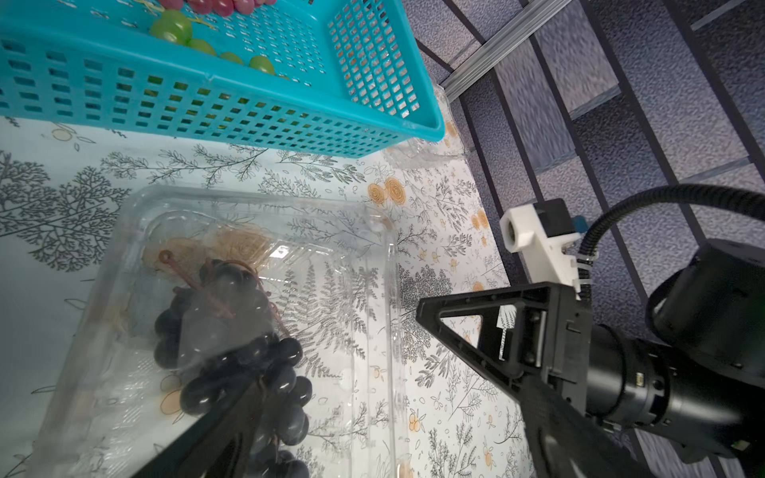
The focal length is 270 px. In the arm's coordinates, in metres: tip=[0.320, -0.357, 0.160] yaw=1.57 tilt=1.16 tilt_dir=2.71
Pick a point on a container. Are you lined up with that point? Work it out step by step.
Container: pixel (317, 249)
Going straight down, the gripper lands at: (245, 396)
Gap right in the picture ≈ 0.036 m
Gap up in the picture ≈ 0.114 m
Picture right, in the arm's axes = (cos(yaw), sin(yaw)) = (cos(1.57), sin(1.57)) = (0.001, 1.000)
Picture up, in the arm's axes = (-sin(yaw), cos(yaw)) = (-1.000, 0.001)
Move = gap right · picture right + gap up · picture up = 0.036 · (0.001, 1.000) + 0.114 · (-1.000, 0.001) = (-0.114, 0.036) m
Goal = tip + move = (0.320, -0.357) + (-0.114, 0.036) = (0.206, -0.321) m
Length of the move = √((-0.114)² + 0.036²) = 0.120 m
Lined up (within 0.02 m)? 0.120 ≥ 0.02, so no
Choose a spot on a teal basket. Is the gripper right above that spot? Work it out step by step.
Teal basket: pixel (86, 68)
Going straight down, the gripper lands at: (245, 396)
Gap right in the picture ≈ -0.124 m
Gap up in the picture ≈ 0.119 m
Picture right, in the arm's axes = (cos(yaw), sin(yaw)) = (cos(1.57), sin(1.57)) = (0.001, 1.000)
Picture up, in the arm's axes = (-sin(yaw), cos(yaw)) = (-1.000, 0.001)
Move = gap right · picture right + gap up · picture up = -0.124 · (0.001, 1.000) + 0.119 · (-1.000, 0.001) = (-0.119, -0.124) m
Goal = tip + move = (0.320, -0.357) + (-0.119, -0.124) = (0.201, -0.481) m
Length of the move = √((-0.119)² + (-0.124)²) = 0.172 m
Lined up (within 0.02 m)? 0.172 ≥ 0.02, so no
